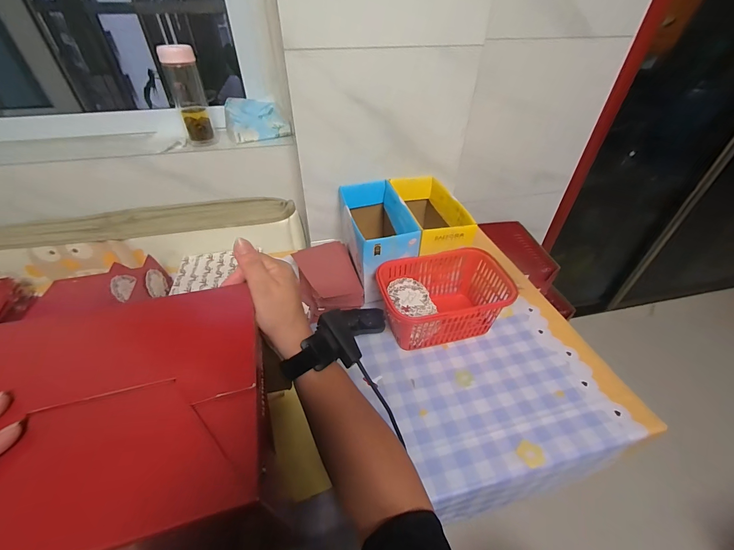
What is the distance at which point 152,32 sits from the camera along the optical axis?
3.004 feet

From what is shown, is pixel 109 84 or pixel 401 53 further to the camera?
pixel 109 84

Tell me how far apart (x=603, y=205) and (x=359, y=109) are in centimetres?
132.4

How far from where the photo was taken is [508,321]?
2.045 feet

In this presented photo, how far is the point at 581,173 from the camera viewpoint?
0.963 meters

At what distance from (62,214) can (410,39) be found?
0.866 metres

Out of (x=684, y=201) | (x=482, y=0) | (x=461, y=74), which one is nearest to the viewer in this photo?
(x=482, y=0)

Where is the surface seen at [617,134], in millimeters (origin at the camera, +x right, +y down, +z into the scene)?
(1065, -595, 1346)

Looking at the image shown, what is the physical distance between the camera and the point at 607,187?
1.391 m

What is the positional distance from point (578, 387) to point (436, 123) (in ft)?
1.901

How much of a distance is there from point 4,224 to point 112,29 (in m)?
0.600

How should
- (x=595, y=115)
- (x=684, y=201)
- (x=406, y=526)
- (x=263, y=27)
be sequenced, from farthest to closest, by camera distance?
(x=684, y=201) → (x=595, y=115) → (x=263, y=27) → (x=406, y=526)

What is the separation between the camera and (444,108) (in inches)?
26.63

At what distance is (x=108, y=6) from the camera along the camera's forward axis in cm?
84.6

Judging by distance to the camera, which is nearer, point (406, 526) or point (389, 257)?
point (406, 526)

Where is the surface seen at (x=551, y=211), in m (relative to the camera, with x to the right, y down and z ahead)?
(0.611, -0.211, 1.051)

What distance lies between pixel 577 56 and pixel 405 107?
0.478 metres

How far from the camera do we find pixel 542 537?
0.917 m

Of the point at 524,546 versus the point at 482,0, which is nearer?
the point at 482,0

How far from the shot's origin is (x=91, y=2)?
825mm

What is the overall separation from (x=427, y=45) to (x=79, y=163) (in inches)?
31.03

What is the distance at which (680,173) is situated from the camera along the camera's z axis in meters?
1.229

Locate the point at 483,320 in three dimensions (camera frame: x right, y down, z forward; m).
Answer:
(0.205, 0.080, 0.558)
